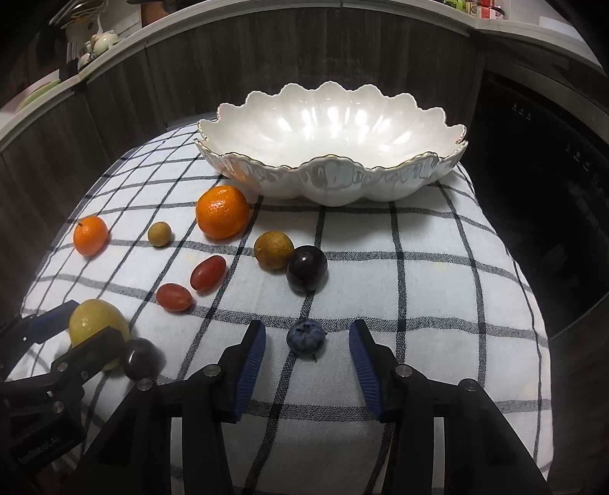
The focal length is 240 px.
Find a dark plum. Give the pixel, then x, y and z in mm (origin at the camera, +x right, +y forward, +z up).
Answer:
(306, 268), at (1, 141, -13)

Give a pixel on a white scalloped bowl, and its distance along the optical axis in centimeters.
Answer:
(342,186), 14.7 centimeters

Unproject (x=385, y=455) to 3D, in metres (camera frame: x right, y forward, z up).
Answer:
(0.040, 0.077, -0.101)

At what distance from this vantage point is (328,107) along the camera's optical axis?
0.318m

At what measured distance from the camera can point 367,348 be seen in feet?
0.284

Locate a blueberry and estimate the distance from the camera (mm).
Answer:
(306,337), 116 mm

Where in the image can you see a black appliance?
[541,171]

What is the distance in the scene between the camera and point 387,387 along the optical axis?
0.061m

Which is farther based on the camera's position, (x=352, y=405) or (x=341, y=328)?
(x=341, y=328)

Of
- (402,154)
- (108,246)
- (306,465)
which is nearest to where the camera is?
(306,465)

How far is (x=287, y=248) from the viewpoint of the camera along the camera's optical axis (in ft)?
0.502

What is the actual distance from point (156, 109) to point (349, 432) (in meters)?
0.928

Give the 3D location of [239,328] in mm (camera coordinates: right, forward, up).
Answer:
(-40, 134, -49)

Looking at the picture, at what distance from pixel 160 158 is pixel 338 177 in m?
0.324

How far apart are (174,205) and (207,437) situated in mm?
236

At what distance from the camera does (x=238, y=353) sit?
0.269ft

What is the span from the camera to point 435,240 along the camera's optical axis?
168mm

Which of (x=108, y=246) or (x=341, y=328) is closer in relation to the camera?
(x=341, y=328)

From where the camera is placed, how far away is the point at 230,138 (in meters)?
0.251

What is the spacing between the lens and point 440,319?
0.414 feet

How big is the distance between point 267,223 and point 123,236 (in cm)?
16.2
